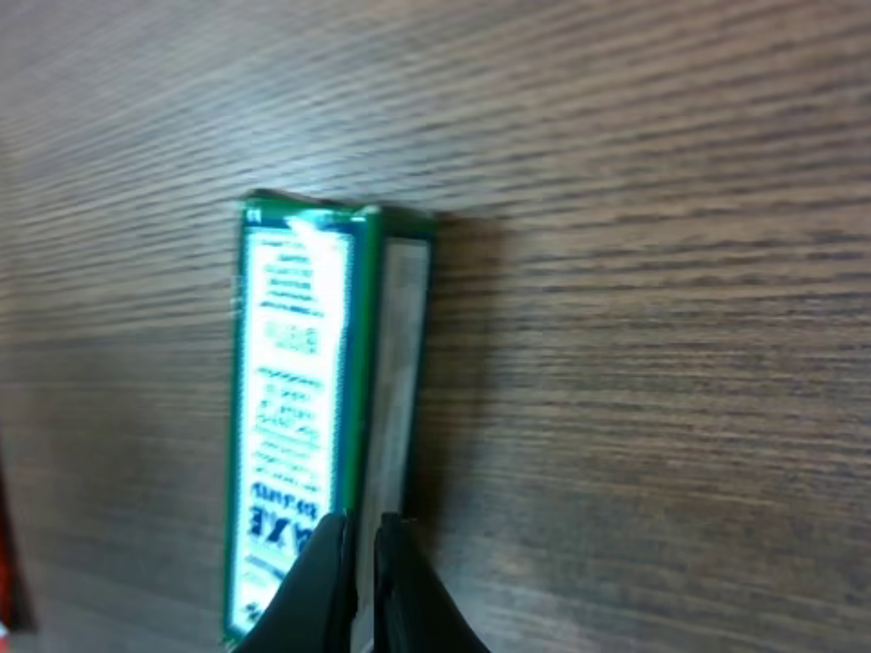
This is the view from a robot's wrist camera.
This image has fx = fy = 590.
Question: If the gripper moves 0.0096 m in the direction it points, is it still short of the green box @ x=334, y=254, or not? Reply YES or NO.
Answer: YES

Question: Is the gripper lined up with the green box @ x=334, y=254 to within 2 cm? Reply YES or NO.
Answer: NO

